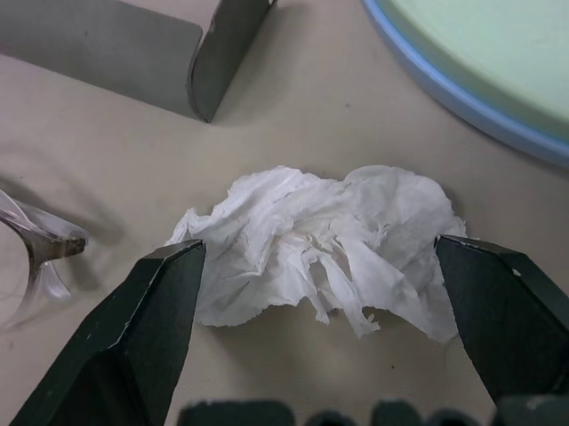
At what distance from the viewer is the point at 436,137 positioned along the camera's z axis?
11.6 centimetres

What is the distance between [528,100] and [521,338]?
70 millimetres

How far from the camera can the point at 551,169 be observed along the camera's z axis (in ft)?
0.362

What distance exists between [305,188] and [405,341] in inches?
2.07

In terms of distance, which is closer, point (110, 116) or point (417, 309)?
point (417, 309)

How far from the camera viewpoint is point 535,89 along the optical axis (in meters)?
0.104

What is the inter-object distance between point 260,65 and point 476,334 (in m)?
0.107

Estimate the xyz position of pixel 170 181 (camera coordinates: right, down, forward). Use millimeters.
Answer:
(-37, -11, 118)

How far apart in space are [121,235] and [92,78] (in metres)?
0.057

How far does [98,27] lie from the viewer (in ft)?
0.334

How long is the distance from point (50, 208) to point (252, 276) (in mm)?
74

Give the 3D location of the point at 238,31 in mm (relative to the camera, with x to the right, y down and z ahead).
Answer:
(-13, -60, 114)

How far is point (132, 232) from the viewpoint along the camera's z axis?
4.47 inches

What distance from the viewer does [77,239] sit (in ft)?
0.351

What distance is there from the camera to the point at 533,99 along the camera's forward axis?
0.331ft

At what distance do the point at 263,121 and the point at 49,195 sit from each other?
0.251 feet

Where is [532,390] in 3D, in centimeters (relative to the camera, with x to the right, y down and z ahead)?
(4.7, 3.3, 6.5)

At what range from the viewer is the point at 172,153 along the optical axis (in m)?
0.120

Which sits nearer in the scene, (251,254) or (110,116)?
(251,254)

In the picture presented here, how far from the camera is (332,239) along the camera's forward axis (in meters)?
0.094

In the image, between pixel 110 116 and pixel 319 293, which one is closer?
pixel 319 293
